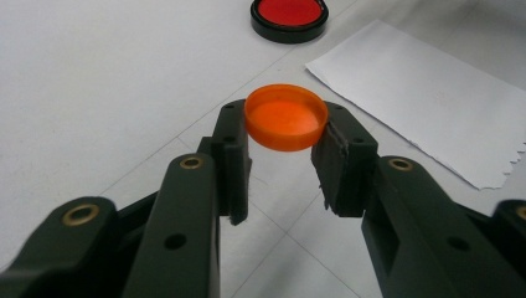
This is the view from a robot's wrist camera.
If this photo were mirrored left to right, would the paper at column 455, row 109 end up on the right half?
no
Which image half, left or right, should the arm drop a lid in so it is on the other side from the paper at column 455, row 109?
left
